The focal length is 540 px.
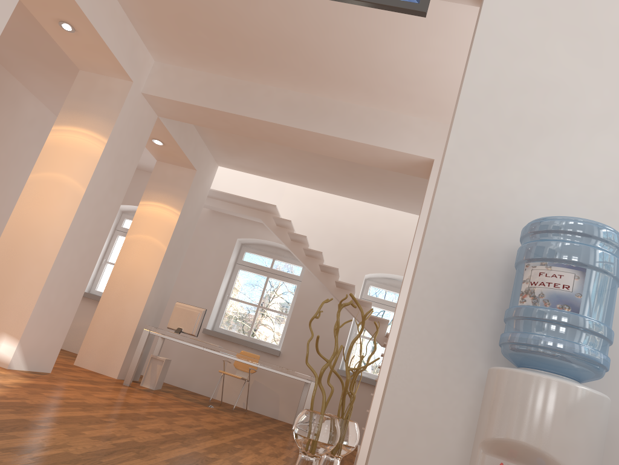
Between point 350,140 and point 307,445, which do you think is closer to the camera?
point 307,445

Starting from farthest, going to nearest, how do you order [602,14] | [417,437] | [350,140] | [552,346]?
1. [350,140]
2. [602,14]
3. [417,437]
4. [552,346]

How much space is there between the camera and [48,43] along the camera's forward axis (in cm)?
618

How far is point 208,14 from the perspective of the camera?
4.73 metres

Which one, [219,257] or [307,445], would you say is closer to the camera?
[307,445]

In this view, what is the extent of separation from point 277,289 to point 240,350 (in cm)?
256

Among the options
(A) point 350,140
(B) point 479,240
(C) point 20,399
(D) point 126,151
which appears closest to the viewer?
(B) point 479,240

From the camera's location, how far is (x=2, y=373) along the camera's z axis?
439 cm

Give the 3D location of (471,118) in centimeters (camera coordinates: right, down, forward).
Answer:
(78, -55, 259)

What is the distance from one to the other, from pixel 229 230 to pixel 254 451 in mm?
5335

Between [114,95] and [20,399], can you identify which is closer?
[20,399]

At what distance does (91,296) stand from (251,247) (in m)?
2.85

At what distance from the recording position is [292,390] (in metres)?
8.47

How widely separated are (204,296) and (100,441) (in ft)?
19.8

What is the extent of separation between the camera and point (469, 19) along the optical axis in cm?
386

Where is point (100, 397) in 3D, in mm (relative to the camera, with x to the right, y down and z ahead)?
(-1868, 1469, 4782)

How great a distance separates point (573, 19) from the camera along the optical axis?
2695 mm

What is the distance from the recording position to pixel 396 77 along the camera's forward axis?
15.7ft

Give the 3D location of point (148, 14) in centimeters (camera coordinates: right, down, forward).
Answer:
(-150, -203, 500)

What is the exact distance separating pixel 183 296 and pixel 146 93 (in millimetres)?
4268

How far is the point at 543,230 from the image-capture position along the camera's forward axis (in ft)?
6.58

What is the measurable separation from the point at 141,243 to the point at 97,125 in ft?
7.66

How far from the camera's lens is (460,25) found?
394 centimetres
